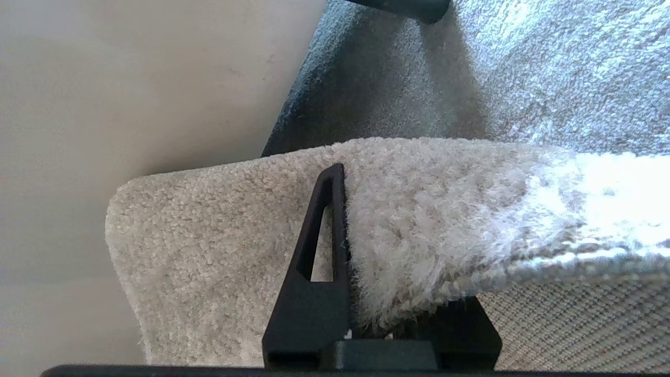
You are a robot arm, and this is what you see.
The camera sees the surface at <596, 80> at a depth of 28.5 cm.
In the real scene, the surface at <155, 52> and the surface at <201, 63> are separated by 2.6 cm, point to point.
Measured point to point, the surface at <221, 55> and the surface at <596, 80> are 30.3 cm apart.
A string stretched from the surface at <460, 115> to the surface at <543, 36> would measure 9.9 cm.
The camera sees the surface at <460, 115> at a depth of 35.7 cm.
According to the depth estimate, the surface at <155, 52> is 18.4 cm from the camera.
